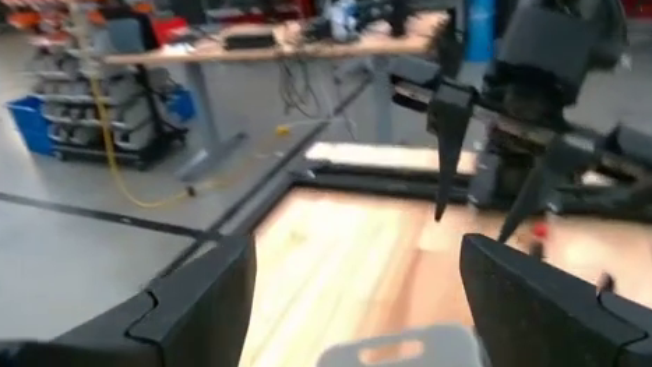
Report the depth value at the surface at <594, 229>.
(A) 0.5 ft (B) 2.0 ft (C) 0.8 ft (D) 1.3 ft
B
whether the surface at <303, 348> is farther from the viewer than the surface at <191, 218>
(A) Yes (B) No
B
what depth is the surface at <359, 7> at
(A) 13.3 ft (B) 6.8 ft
B
